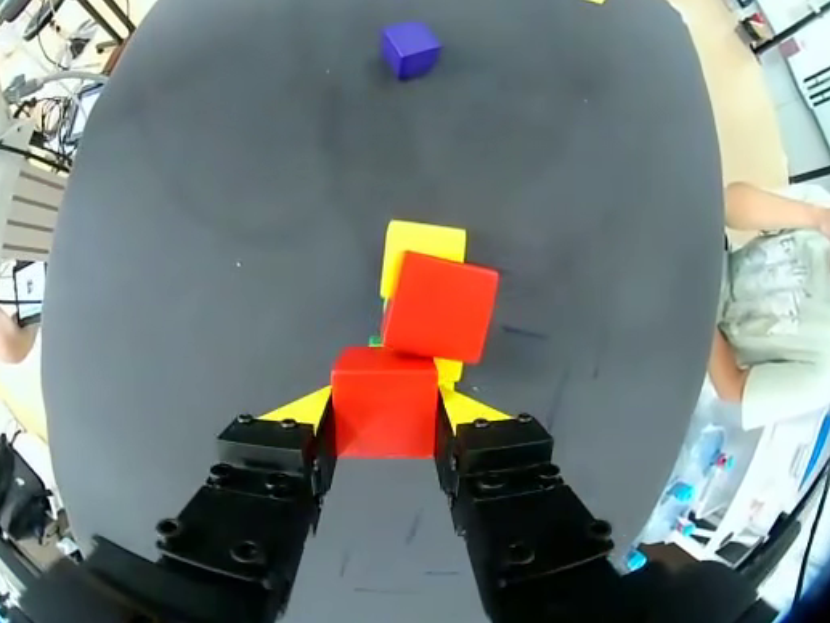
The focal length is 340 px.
In camera coordinates, the yellow cube at (406,238) has a depth of 12.9 centimetres.
The width across the red plastic cube at (439,312) works out to 3.0 centimetres.
Along the camera's viewing axis, the purple cube at (410,45) is 19.7 centimetres out.
Relative to the camera, the red plastic cube at (439,312) sits at a depth of 9.8 centimetres.
